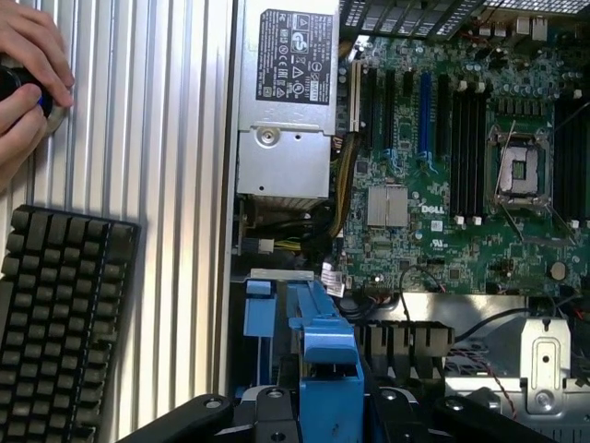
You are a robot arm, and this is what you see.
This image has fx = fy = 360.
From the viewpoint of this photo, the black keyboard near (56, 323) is 36 cm away.
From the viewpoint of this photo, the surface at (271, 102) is 24 cm away.
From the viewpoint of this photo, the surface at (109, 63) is 40 cm away.
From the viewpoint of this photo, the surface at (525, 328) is 32 cm away.
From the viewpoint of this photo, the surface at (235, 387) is 28 cm away.
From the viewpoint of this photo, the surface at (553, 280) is 41 cm away.
